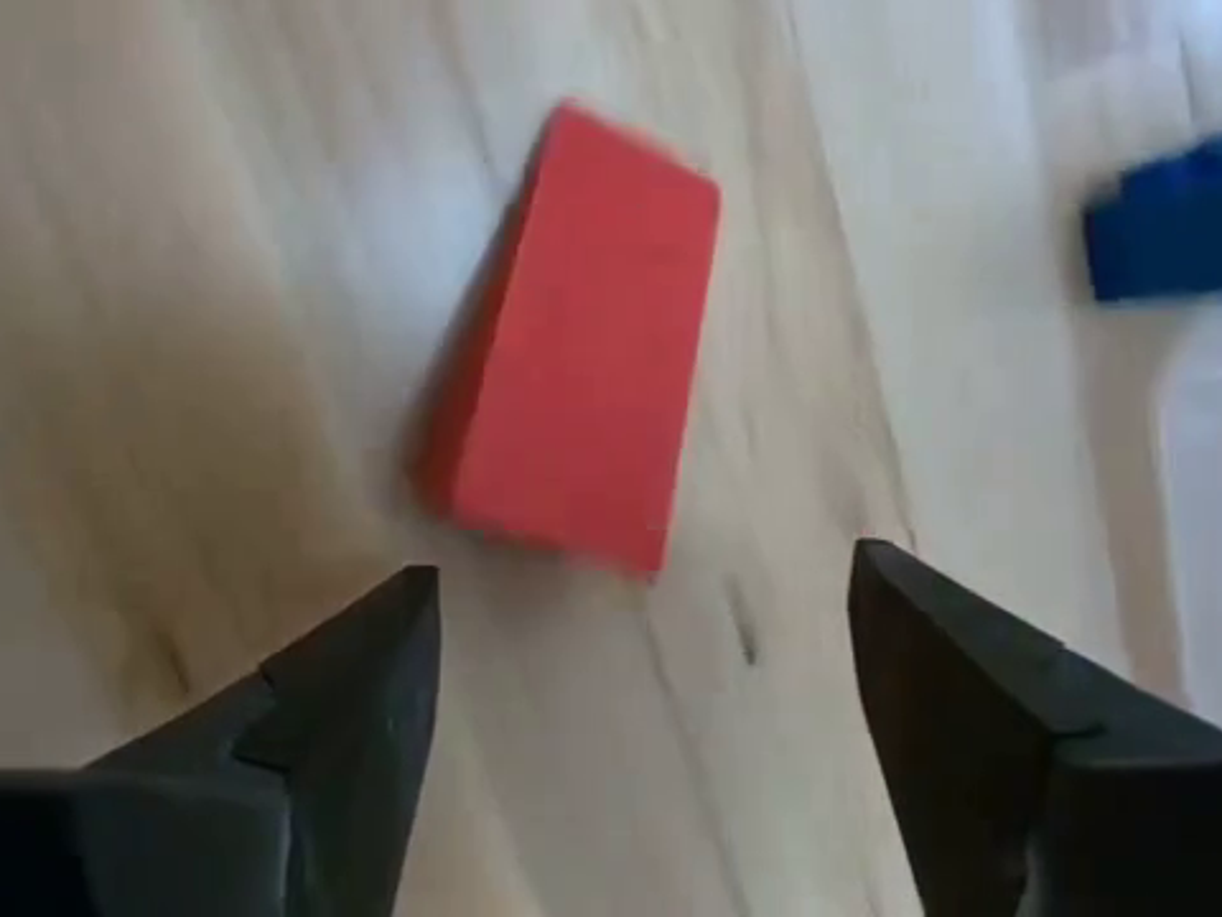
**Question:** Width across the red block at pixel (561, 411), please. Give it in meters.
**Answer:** roughly 0.034 meters

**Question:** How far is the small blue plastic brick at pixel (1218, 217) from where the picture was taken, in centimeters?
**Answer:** I'd estimate 13.5 centimeters.

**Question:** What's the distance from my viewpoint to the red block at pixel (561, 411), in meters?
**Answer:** Around 0.120 meters.

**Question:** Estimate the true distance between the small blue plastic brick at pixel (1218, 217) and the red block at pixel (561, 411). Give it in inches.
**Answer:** That's roughly 4.5 inches.

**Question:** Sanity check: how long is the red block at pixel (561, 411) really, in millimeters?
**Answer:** around 62 millimeters

